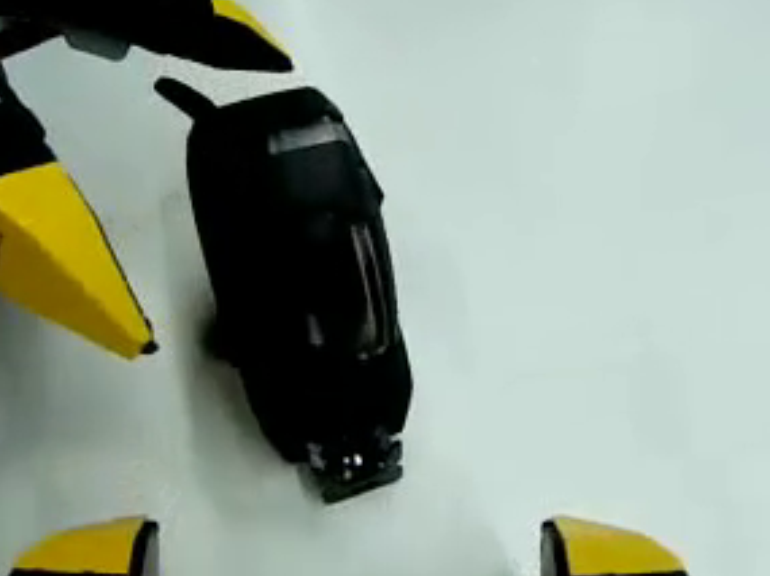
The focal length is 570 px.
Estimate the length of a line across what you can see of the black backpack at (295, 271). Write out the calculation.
True size: about 11.3 cm
Opposite edges: (260, 95), (342, 498)
Size in the image = sqrt((342 - 260)^2 + (498 - 95)^2) = 411 px
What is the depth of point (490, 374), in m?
0.18
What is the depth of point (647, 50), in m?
0.34
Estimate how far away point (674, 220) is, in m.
0.23
